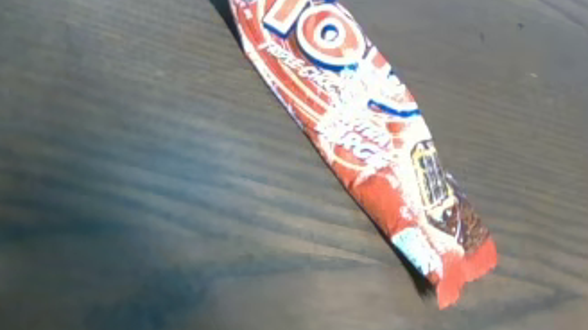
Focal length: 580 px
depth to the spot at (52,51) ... 0.208m.
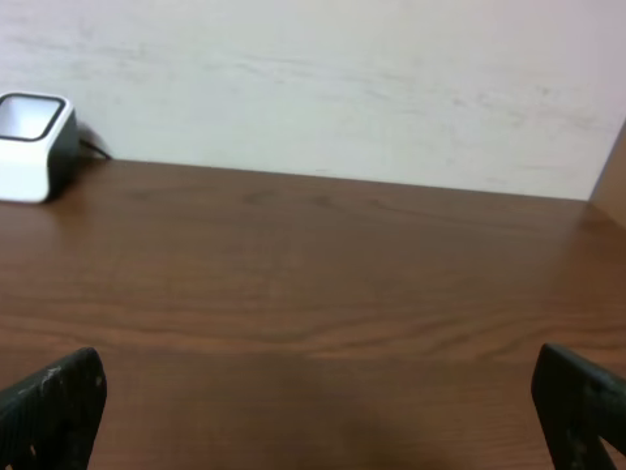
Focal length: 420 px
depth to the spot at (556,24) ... 0.539m.
